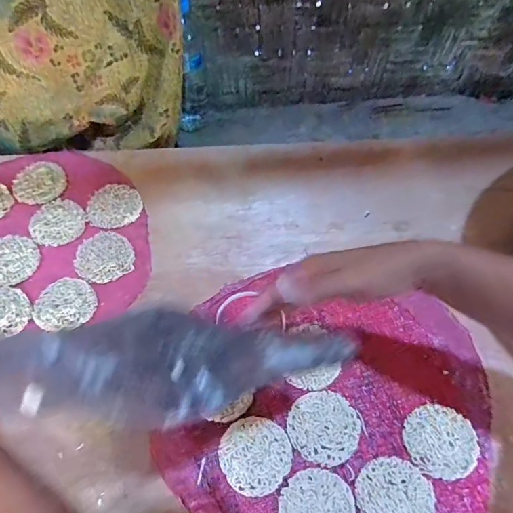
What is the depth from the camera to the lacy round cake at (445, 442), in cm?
44.2
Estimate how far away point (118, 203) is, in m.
0.592
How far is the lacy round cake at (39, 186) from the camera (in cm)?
61.7
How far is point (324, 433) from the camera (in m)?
0.448
